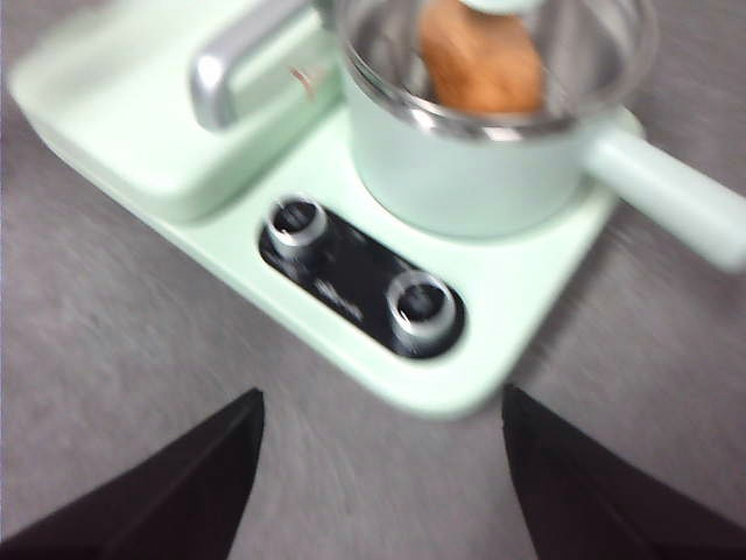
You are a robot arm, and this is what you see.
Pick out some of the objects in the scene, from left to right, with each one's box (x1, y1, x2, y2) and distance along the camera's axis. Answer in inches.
1. mint green toy stove: [10, 0, 617, 418], 10.7 in
2. mint green toy pot: [337, 0, 746, 272], 10.3 in
3. orange toy food: [420, 0, 543, 113], 10.6 in

